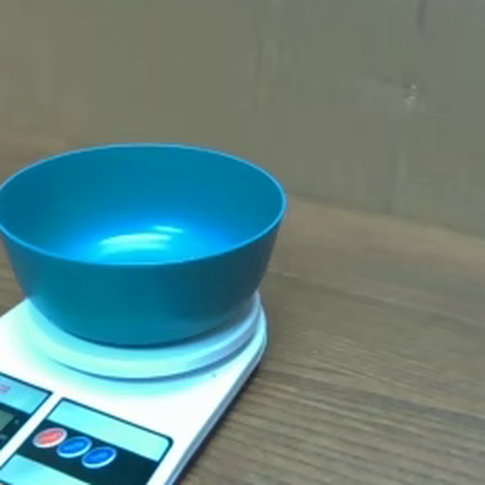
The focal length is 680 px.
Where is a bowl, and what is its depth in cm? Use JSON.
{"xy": [135, 221], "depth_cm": 47.0}
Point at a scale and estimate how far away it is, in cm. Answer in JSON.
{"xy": [55, 425], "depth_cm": 33.7}
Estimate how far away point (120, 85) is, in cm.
73.3
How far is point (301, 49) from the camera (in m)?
0.632
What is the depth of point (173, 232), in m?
0.470
